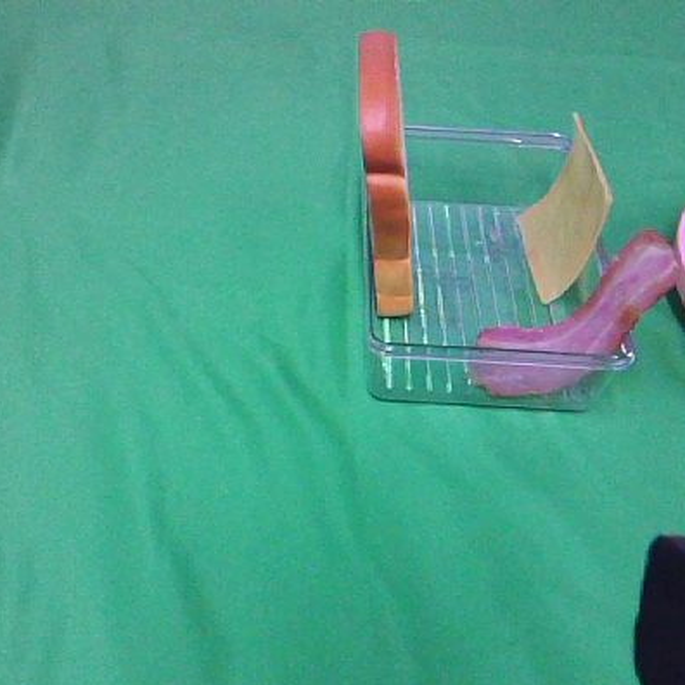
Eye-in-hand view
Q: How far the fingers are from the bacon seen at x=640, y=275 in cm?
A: 36.4 centimeters.
